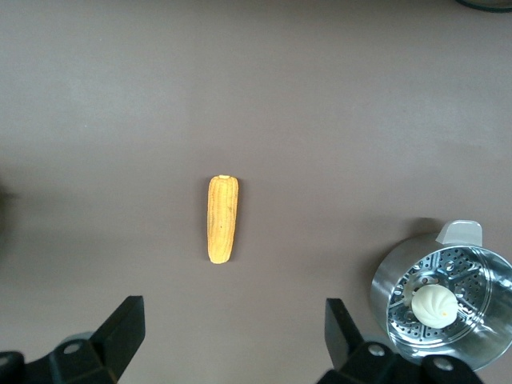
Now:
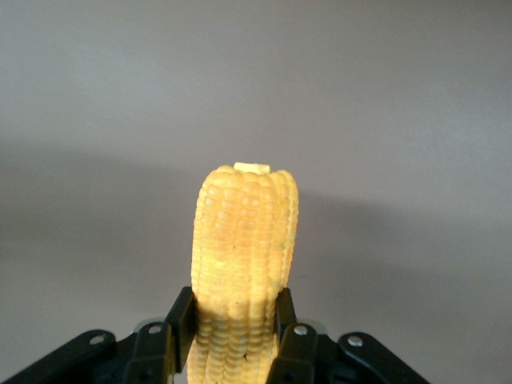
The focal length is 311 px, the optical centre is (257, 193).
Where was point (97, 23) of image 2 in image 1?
[79, 66]
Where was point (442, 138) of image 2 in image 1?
[290, 110]
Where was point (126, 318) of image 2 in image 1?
[117, 245]
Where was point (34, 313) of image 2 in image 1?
[58, 248]
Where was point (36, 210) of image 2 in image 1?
[54, 182]
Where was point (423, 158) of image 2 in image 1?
[281, 123]
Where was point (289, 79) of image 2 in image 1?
[195, 86]
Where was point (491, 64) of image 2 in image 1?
[310, 64]
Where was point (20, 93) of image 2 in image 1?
[37, 112]
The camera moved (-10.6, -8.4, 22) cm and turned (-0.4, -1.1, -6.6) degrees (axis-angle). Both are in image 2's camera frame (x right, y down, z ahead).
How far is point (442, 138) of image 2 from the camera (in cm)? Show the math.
Match in image 1: (290, 110)
Lens distortion: small
Corrected for the turn = (290, 110) rotated by (0.4, 1.1, 6.6) degrees = (306, 112)
Disparity in x = 306 - 442 = -136 px
Pixels from centre = 306 - 257 = 49 px
Depth = (focal length * move right - pixels from centre * move ahead) / disparity = (311 * (-10.6) - 49 * 22) / (-136) = (-3296.6 - 1078) / (-136) = -4374.6 / (-136) = 32.2 cm
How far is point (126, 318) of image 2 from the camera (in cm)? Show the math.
Match in image 1: (117, 245)
Lens distortion: small
Corrected for the turn = (117, 245) rotated by (0.4, 1.1, 6.6) degrees = (119, 226)
Disparity in y = 226 - 318 = -92 px
Pixels from centre = 226 - 193 = 33 px
Depth = (focal length * move down - pixels from centre * move ahead) / disparity = (311 * (-8.4) - 33 * 22) / (-92) = (-2612.4 - 726) / (-92) = -3338.4 / (-92) = 36.3 cm
